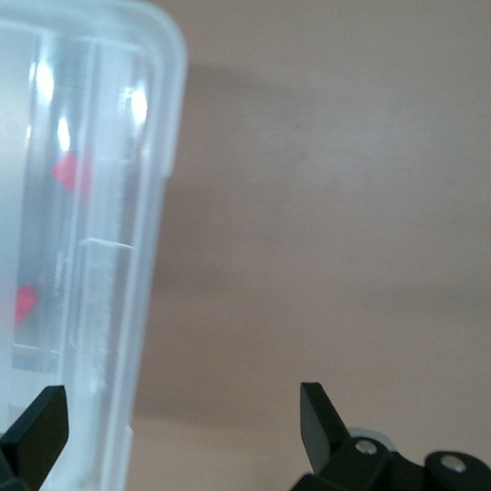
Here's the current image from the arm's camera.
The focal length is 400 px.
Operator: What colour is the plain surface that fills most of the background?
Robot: It is a brownish beige.
Operator: How far would the fingers have to move in a straight line to touch the box at (x=155, y=204)? Roughly is fine.
Robot: 31 centimetres
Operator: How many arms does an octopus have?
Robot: Eight arms
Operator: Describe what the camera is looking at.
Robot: A clear plastic container stands on the left side of the view, with a couple of reddish-pink patches showing through it. The rest of the view is mostly a plain, smooth surface. Parts of a dark gripper reach in from the bottom edge.
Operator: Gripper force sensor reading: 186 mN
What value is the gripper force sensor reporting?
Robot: The gripper force sensor reads 186 mN.
